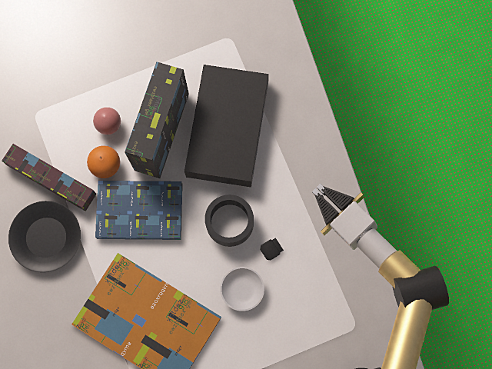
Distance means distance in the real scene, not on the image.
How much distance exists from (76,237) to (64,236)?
2.8cm

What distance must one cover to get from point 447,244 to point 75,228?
115.1 centimetres

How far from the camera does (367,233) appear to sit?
1528 millimetres

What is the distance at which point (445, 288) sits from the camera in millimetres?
1471

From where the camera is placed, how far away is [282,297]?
185.2 cm

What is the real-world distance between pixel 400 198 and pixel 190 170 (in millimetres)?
931

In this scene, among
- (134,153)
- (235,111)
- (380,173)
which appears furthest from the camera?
(380,173)

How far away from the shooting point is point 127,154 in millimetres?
1785

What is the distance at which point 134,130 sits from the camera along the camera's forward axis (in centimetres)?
177.9

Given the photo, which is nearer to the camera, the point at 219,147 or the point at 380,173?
the point at 219,147

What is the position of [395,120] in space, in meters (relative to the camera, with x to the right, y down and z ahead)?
(0.429, -0.184, 2.663)

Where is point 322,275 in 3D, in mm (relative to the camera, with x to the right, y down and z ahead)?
(153, 183, 1861)

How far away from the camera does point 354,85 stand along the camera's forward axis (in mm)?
2688

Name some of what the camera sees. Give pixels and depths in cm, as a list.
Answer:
- box (157, 120): 178.3 cm
- book (145, 318): 183.4 cm

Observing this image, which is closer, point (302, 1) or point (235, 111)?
point (235, 111)

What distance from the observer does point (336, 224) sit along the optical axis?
1542 millimetres

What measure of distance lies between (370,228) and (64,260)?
660 mm

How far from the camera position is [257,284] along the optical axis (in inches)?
72.79
